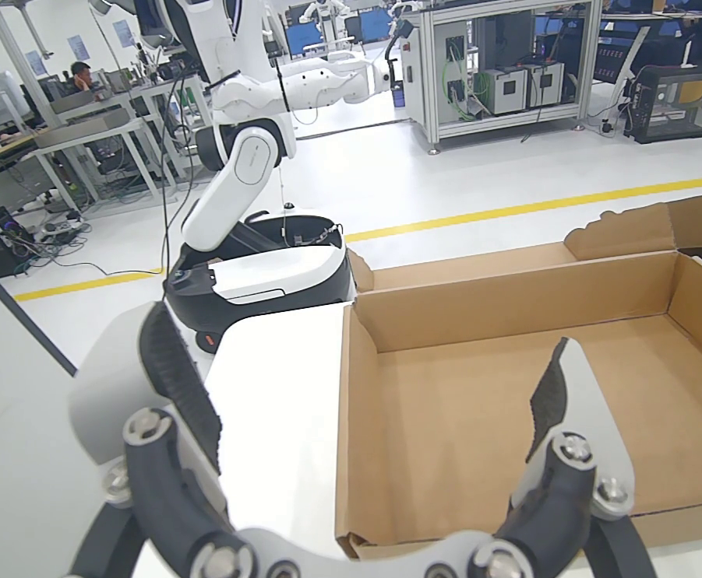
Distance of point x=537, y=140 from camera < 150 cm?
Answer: no
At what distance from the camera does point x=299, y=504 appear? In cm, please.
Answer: 28.1 cm
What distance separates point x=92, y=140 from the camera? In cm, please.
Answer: 308.4 cm
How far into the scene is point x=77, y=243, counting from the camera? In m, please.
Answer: 2.921 m
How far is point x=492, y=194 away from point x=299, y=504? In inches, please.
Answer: 90.6 in
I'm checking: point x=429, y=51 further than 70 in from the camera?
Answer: yes
